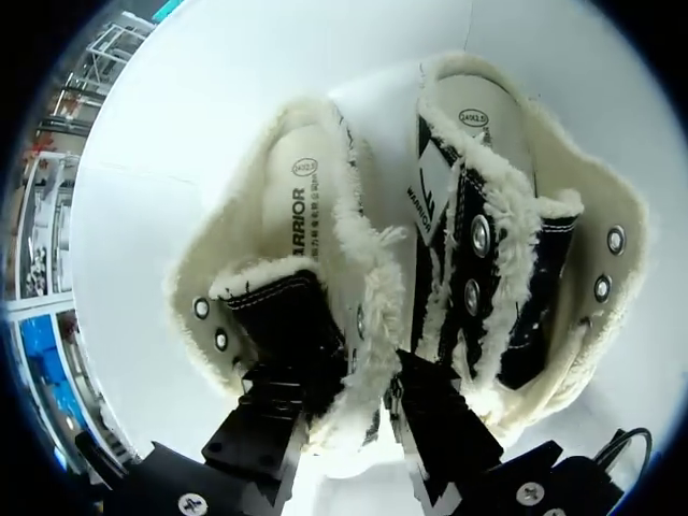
- ok so point (208, 288) and point (381, 99), which one is further away from the camera in this shot
= point (381, 99)
- If you stretched a string from point (156, 256) straight to point (208, 138), how long would it be in cm? Digits only.
= 10.4
- In three-dimensional space, how far apart are point (363, 111) and point (208, 288) in cm? Digits only.
= 15.5
- Work out how far point (403, 88) is from the camera's viewpoint. Give it in cm. Digits only.
= 13.3
- I'd like the distance from the camera to point (156, 256). Give it in cm. Digits only.
= 13.4
